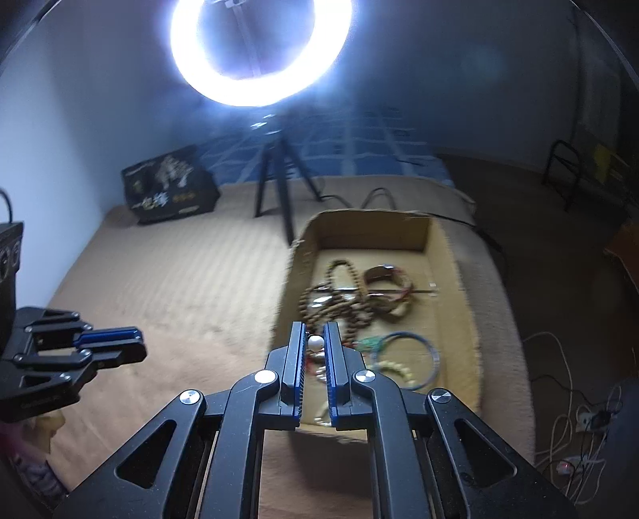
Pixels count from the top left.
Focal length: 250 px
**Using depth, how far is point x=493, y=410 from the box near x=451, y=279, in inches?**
About 6 inches.

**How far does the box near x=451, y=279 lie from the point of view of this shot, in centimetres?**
About 24 centimetres.

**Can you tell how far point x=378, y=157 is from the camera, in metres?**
About 0.63 metres.

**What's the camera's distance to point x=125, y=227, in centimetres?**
About 53 centimetres.

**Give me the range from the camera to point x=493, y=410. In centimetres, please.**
About 17 centimetres.

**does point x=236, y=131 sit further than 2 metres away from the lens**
Nope.

